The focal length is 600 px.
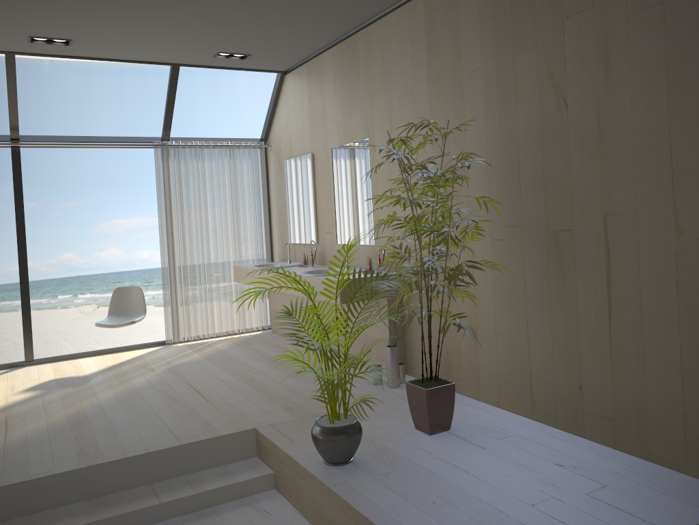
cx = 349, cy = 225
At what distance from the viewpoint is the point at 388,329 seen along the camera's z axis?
4.53 metres

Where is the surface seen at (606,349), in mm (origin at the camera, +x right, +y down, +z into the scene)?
(1279, 614, 3008)

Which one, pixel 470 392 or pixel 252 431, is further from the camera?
pixel 470 392

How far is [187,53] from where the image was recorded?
212 inches

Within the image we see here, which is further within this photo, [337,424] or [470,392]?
[470,392]

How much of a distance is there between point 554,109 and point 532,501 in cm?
192

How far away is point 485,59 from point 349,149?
1.77m

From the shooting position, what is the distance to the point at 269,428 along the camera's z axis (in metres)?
3.58

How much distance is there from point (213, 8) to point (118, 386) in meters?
2.95

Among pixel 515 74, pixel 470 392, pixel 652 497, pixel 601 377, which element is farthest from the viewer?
pixel 470 392

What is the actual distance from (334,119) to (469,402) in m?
2.72

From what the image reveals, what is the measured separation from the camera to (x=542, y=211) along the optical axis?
3.32 m

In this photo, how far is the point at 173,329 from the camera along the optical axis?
6.25m

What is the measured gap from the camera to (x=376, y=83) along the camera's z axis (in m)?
4.73

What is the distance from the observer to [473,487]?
2.67 m

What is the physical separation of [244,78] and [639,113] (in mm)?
14802

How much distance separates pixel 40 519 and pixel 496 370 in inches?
102

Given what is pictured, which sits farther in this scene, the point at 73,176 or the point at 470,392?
the point at 73,176

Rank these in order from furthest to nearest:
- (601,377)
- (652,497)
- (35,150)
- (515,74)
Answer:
1. (35,150)
2. (515,74)
3. (601,377)
4. (652,497)

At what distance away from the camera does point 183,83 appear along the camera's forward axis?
16162mm

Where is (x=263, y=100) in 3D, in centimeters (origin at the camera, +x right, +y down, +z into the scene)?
(-238, -345, 1664)

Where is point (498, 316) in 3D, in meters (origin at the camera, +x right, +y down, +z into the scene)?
(0.91, 0.55, 3.67)

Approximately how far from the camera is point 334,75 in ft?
17.5
